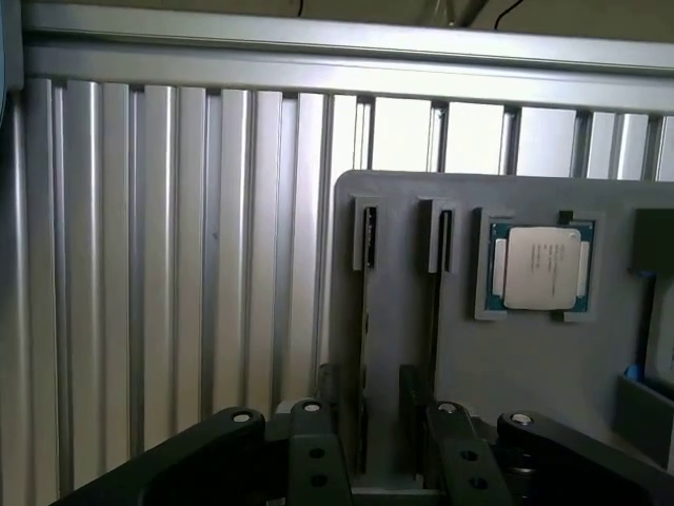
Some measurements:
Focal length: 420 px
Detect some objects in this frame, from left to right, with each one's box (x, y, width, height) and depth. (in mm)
1. black plastic part: [54, 408, 211, 98]; 90 mm
2. black plastic part: [286, 400, 66, 106]; 77 mm
3. gray plastic tray: [330, 172, 344, 312]; 226 mm
4. black plastic part: [498, 412, 176, 94]; 87 mm
5. silver CPU chip: [503, 227, 78, 83]; 207 mm
6. black plastic part: [632, 209, 42, 67]; 206 mm

